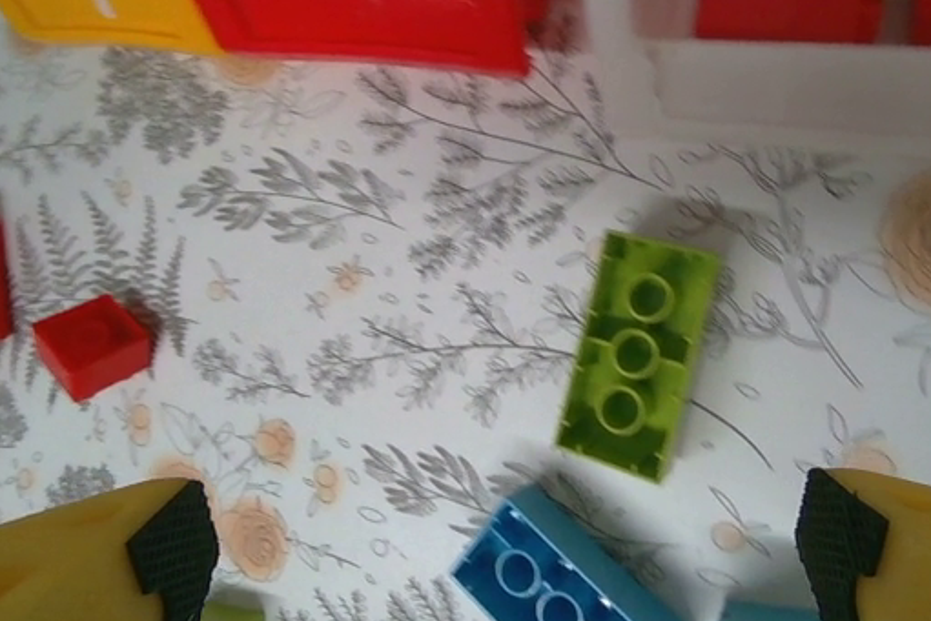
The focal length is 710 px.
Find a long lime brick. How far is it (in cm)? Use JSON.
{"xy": [638, 352], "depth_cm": 19.7}
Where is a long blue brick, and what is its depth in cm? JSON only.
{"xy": [547, 592], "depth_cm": 20.0}
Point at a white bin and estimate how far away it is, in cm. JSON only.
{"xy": [784, 93], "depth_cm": 16.9}
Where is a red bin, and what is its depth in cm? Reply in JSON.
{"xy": [348, 19], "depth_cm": 22.2}
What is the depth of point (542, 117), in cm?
23.5
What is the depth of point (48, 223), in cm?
33.4
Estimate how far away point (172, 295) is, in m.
0.297
